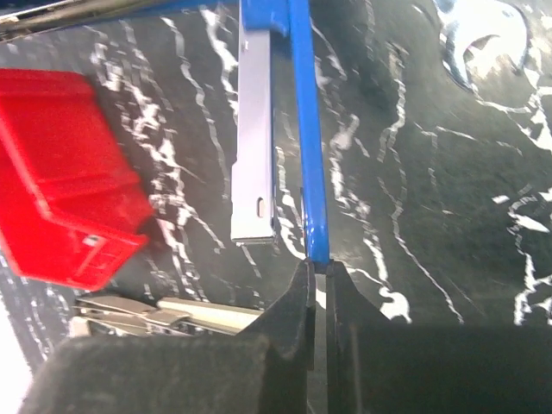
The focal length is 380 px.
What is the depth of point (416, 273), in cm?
20.3
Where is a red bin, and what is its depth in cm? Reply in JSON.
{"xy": [55, 183], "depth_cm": 26.6}
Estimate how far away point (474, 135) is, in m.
0.170
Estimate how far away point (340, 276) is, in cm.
12.5
